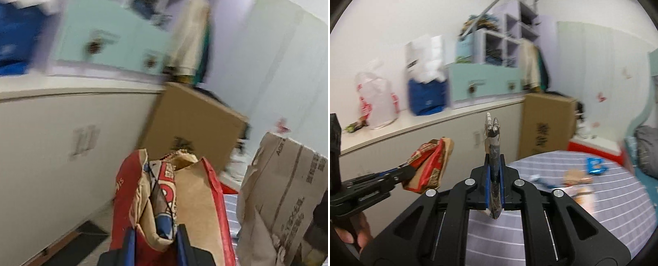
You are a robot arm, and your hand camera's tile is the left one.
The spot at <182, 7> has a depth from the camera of 118.2 cm.
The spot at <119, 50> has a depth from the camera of 86.3 cm.
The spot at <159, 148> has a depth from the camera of 121.0 cm.
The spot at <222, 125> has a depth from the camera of 108.5 cm.
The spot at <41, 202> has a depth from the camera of 68.6 cm.
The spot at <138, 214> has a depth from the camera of 11.3 cm.
